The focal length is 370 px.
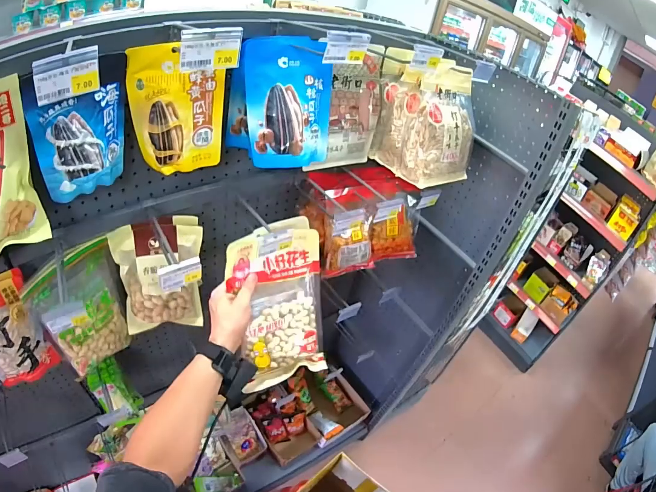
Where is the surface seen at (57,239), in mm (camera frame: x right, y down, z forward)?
(-433, -22, 482)

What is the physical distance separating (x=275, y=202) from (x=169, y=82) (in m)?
0.40

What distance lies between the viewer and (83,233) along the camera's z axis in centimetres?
53.3

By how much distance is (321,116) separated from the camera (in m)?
0.58

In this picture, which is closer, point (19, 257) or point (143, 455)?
point (143, 455)

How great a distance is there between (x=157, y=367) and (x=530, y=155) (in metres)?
1.05

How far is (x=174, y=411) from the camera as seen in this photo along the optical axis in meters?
0.41

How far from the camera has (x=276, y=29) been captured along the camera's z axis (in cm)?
50.9

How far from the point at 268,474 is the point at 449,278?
97.1cm

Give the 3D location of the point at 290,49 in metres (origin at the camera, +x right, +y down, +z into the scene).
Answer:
(-0.055, -0.298, 0.502)

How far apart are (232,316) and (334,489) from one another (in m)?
0.79

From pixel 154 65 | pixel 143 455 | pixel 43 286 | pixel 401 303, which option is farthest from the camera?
pixel 401 303

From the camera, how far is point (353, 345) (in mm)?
1446

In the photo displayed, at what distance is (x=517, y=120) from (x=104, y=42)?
81.2 cm

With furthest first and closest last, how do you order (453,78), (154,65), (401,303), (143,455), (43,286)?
(401,303) → (453,78) → (43,286) → (154,65) → (143,455)

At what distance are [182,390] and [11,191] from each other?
358 mm

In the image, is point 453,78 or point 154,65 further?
point 453,78

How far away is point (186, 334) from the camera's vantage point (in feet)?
2.80

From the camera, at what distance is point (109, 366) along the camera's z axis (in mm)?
653

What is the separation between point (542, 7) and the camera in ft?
8.10

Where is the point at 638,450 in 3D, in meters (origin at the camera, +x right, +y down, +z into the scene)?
(1.721, 1.057, 1.254)

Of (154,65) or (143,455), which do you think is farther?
(154,65)

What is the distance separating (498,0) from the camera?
2.06 metres
